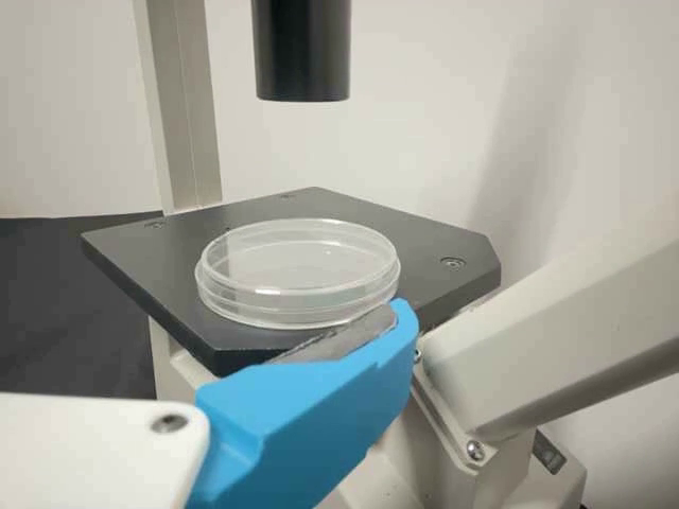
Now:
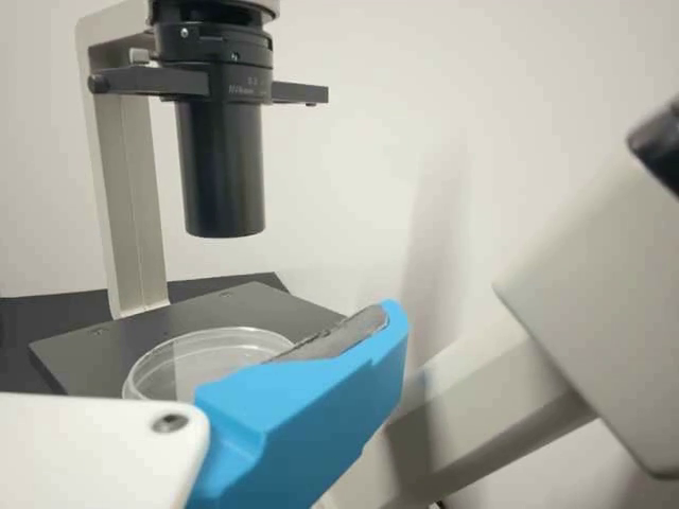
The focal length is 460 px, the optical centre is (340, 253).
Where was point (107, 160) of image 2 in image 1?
[153, 26]
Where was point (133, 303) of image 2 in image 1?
[186, 197]
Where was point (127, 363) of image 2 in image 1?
[192, 253]
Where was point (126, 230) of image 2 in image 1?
[177, 115]
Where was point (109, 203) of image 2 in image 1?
[157, 80]
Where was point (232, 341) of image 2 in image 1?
[309, 233]
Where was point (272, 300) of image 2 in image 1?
[341, 199]
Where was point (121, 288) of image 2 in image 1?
[174, 184]
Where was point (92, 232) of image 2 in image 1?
[132, 151]
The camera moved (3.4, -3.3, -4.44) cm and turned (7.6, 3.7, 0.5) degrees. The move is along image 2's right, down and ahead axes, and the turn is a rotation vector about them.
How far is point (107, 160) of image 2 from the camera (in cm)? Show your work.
Same point in image 1: (153, 26)
Lens distortion: small
Without the rotation = (153, 26) rotated by (-7.6, -3.7, -0.5) degrees = (127, 94)
Parallax in y = 94 - 160 = -66 px
Pixels from centre = 94 - 253 = -159 px
Depth = (focal length * move down - pixels from centre * move ahead) / parallax = (460 * (-3.3) - (-159) * (-4.44)) / (-66) = (-1518 - 705.96) / (-66) = -2223.96 / (-66) = 33.7 cm
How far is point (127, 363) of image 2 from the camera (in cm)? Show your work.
Same point in image 1: (192, 253)
Lens distortion: small
Without the rotation = (192, 253) rotated by (-7.6, -3.7, -0.5) degrees = (157, 317)
Parallax in y = 317 - 363 = -46 px
Pixels from centre = 317 - 253 = 64 px
Depth = (focal length * move down - pixels from centre * move ahead) / parallax = (460 * (-3.3) - 64 * (-4.44)) / (-46) = (-1518 - (-284.16)) / (-46) = -1233.84 / (-46) = 26.8 cm
